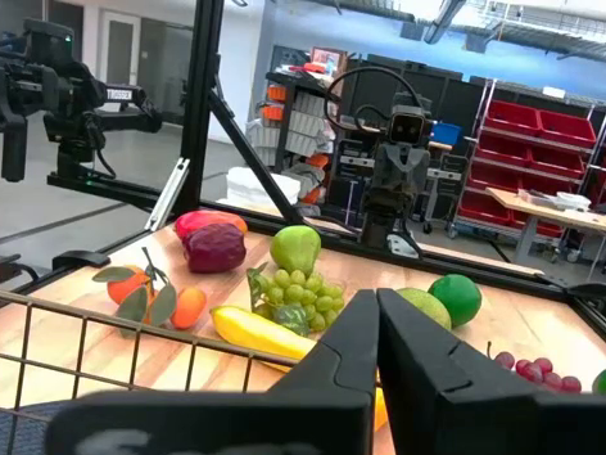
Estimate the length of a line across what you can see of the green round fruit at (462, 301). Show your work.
Actual size ≈ 6.4 cm
Endpoints: (444, 276), (473, 317)
Size in pixels = √((473 - 444)² + (317 - 276)²) = 50 px
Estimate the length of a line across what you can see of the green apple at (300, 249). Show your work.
Actual size ≈ 7.0 cm
Endpoints: (272, 240), (317, 255)
Size in pixels = √((317 - 272)² + (255 - 240)²) = 47 px
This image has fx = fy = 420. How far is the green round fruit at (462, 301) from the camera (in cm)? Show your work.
Depth = focal length · actual size / size in pixels = 420 · 6.4 / 50 = 53.8 cm
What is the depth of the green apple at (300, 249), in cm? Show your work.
Depth = focal length · actual size / size in pixels = 420 · 7.0 / 47 = 62.6 cm
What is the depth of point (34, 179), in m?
3.486
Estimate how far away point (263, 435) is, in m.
0.035
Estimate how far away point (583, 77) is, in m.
4.723
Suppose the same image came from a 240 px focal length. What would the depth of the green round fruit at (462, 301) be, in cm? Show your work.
Depth = focal length · actual size / size in pixels = 240 · 6.4 / 50 = 30.7 cm
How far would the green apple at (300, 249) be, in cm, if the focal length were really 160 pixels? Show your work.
Depth = focal length · actual size / size in pixels = 160 · 7.0 / 47 = 23.8 cm
